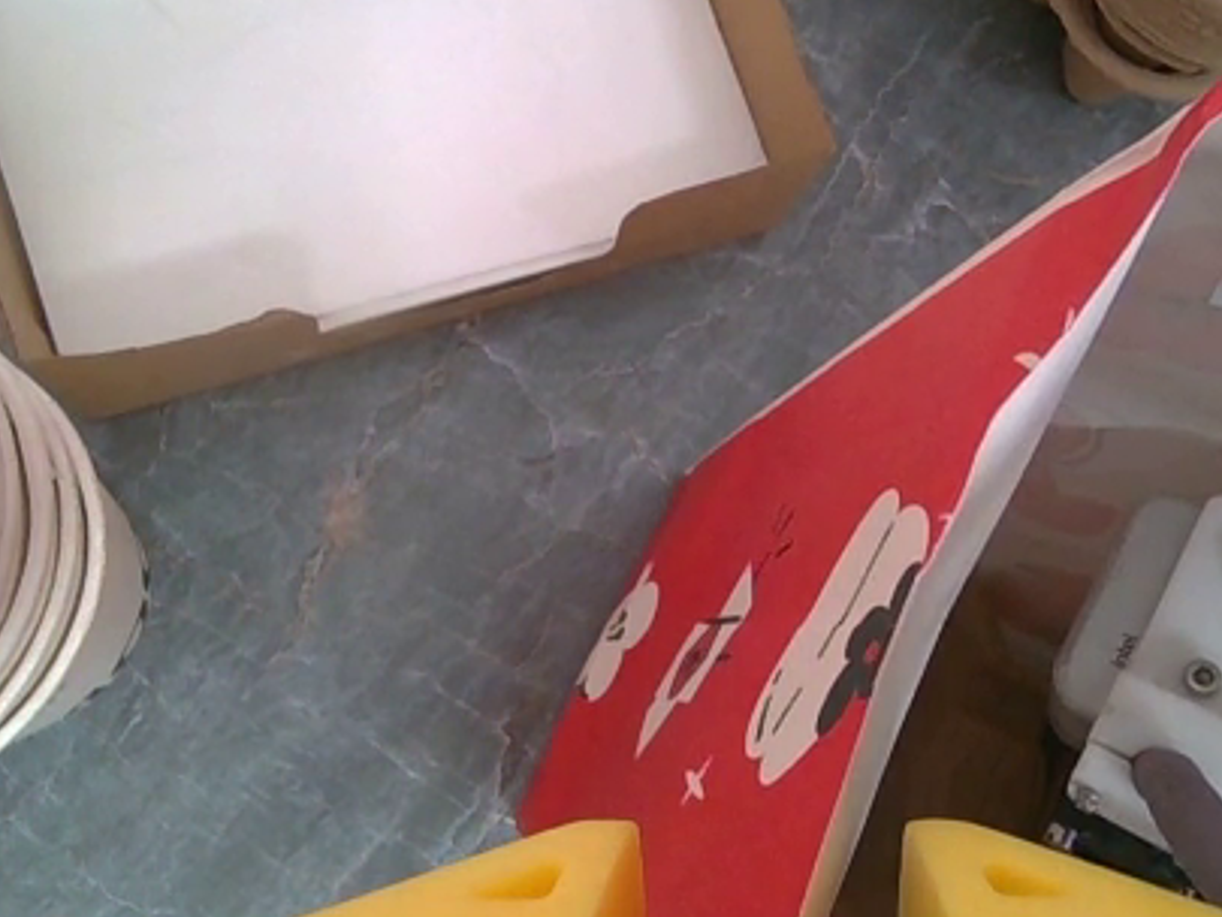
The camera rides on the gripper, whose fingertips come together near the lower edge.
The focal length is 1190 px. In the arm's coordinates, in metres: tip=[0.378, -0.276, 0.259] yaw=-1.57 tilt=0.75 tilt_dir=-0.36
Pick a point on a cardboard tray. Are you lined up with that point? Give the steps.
Cardboard tray: pixel (725, 73)
Where the gripper would land if lowered vertically: (765, 871)
Error right in the image ≈ 0.057 m, ignoring height (the point only appears left of the landing spot because of the viewpoint)
Error up in the image ≈ 0.204 m
Image right, in the arm's axes = (cos(yaw), sin(yaw)) = (cos(-1.57), sin(-1.57)) = (0.001, -1.000)
Image up, in the arm's axes = (-sin(yaw), cos(yaw)) = (1.000, 0.001)
Move = error right × image right + error up × image up = 0.057 × (0.001, -1.000) + 0.204 × (1.000, 0.001) = (0.204, -0.057) m
Target = tip + move = (0.378, -0.276) + (0.204, -0.057) = (0.582, -0.333) m
Distance to move = √(0.204² + (-0.057)²) = 0.212 m
Lined up (within 0.02 m)? 0.212 ≥ 0.02, so no
